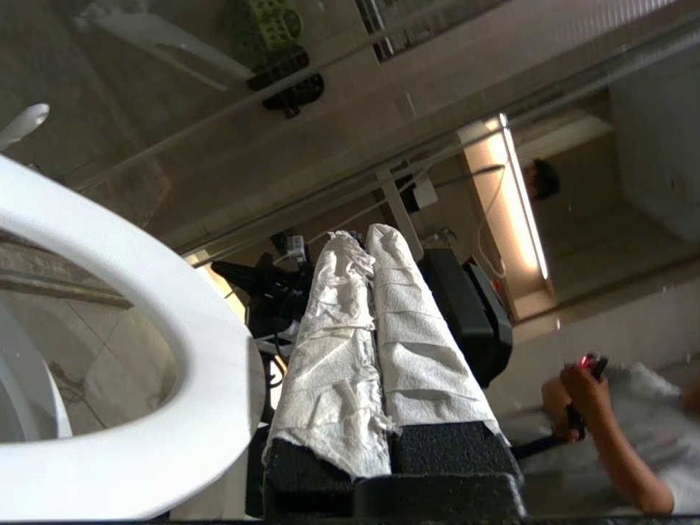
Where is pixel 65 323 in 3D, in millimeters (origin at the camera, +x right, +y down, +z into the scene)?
(-675, 145, 1087)

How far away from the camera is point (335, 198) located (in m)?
1.32

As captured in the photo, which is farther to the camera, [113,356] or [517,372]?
[517,372]

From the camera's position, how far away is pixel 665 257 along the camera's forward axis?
1.87 m

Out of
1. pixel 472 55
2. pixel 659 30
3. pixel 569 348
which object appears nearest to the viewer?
pixel 659 30

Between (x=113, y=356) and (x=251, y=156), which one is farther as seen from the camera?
(x=251, y=156)

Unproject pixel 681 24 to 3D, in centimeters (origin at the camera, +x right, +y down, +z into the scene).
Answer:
(74.0, -53.2, 111.7)

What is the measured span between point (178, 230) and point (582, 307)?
1524 millimetres

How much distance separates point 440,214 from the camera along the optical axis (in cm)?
177.0

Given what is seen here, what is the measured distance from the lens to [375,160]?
1.29 metres

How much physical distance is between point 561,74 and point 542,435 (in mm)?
963

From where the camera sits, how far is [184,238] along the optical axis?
145.1cm

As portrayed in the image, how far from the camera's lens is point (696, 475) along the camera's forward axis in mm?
1212

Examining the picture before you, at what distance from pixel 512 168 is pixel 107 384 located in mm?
1424

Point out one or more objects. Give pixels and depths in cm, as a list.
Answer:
- person [644, 431]: 129.7 cm

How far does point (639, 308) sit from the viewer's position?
5.970ft

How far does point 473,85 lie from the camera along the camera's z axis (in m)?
1.26

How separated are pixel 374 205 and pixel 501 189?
570mm
